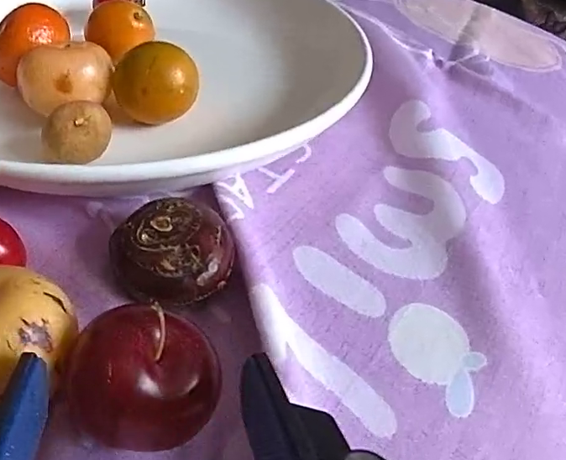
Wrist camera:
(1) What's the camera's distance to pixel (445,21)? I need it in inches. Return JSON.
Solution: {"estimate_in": 16.6}
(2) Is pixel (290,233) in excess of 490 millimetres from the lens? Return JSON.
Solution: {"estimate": false}
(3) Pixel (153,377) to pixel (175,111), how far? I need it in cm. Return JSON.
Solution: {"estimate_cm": 13.3}
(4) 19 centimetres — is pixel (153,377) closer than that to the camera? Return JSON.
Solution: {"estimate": true}
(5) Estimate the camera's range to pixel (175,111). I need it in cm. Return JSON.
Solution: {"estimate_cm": 21.7}
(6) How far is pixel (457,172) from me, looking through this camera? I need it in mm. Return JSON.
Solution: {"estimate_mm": 246}
